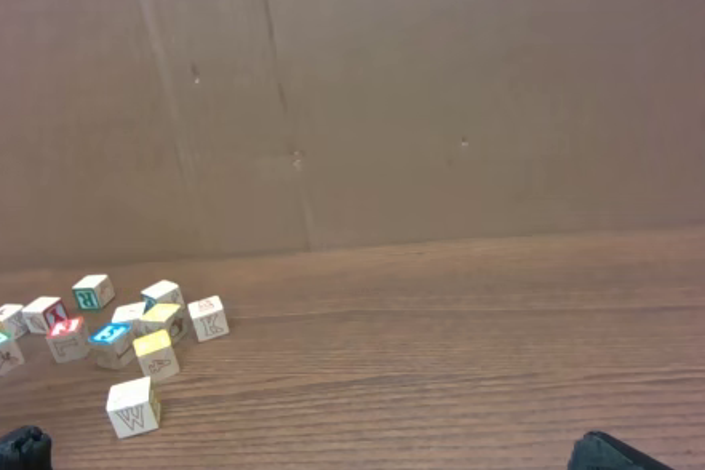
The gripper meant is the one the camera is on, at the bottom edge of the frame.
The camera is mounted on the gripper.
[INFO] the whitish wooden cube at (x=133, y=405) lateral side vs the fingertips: left
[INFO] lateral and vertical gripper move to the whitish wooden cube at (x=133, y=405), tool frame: left: 6 inches, down: 7 inches
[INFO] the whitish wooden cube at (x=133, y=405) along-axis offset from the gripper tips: 9 inches
